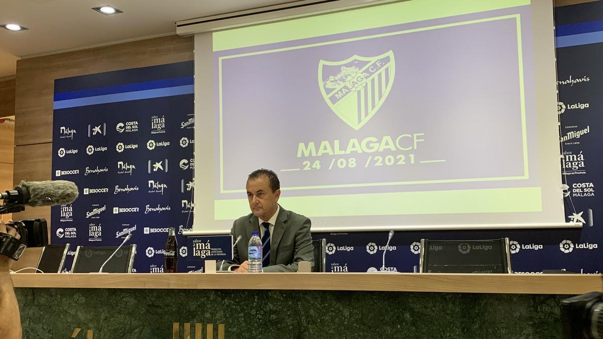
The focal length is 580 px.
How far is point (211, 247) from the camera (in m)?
2.947
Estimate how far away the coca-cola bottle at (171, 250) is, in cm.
339.3
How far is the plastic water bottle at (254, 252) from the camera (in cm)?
292.0
